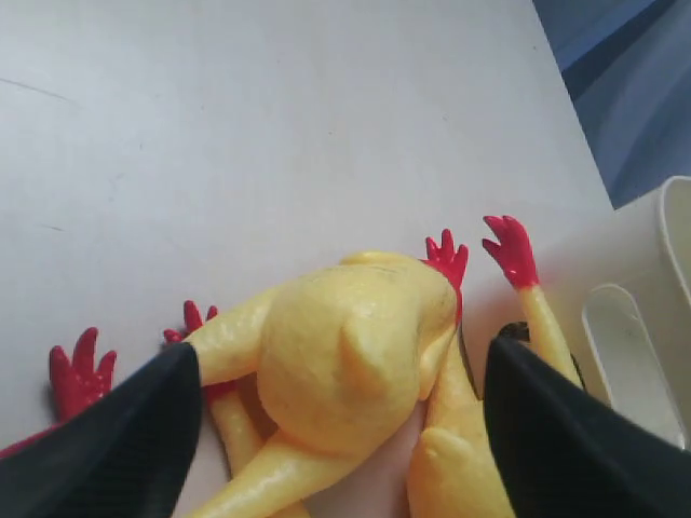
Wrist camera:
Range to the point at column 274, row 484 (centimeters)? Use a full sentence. In camera coordinates, the point at column 274, row 484 has a depth of 20.4 centimeters.
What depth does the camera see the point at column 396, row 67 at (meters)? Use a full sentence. The camera is separated from the point at column 396, row 67 by 0.429 meters.
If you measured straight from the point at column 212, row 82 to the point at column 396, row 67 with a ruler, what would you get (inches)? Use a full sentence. In the real scene, the point at column 212, row 82 and the point at column 396, row 67 are separated by 6.7 inches, point to point.
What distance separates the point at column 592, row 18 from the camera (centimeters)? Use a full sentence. Seen from the camera, the point at column 592, row 18 lies at a depth of 93.6 centimeters.
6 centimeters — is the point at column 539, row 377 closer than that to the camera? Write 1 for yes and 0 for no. 0
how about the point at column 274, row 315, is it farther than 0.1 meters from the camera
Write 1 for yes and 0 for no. 1
